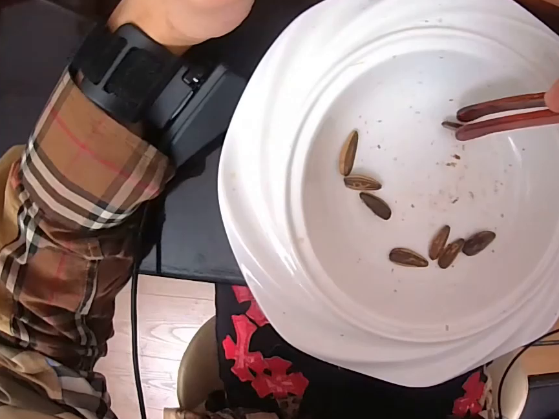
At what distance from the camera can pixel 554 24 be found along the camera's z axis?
0.522 ft

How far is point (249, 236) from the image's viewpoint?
19.1 cm

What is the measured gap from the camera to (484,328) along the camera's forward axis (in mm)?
193

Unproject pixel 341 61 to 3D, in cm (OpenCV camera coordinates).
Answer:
(2.7, -6.8, 17.1)

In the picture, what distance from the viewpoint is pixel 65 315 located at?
200 mm

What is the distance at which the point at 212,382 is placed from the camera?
50.6 cm

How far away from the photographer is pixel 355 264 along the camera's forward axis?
8.62 inches

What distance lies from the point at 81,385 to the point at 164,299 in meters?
0.885

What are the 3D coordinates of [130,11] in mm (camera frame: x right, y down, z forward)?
(-63, -80, 139)

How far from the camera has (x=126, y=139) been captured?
0.538ft

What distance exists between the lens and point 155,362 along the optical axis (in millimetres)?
1107

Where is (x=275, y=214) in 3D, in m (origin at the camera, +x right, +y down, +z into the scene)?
(-0.002, 0.003, 0.187)

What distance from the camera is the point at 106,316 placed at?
23.2 centimetres

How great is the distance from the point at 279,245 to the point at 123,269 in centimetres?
9.4
